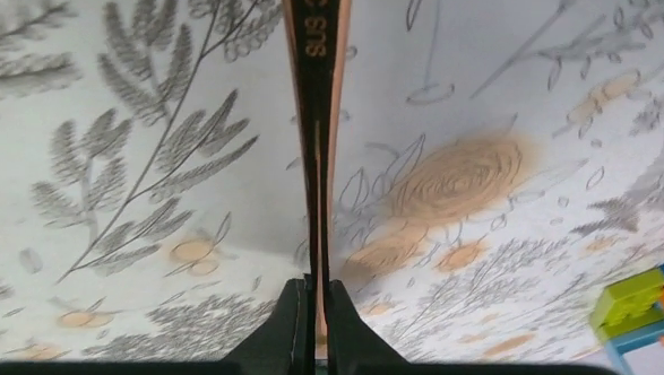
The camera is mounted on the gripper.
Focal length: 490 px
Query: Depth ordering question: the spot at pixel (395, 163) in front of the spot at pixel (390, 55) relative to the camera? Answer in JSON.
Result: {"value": false}
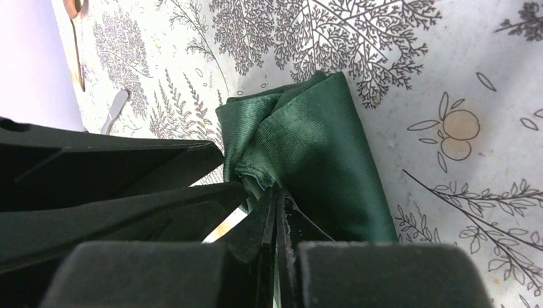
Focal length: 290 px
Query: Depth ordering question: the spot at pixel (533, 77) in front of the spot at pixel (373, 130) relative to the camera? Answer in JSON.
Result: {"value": true}
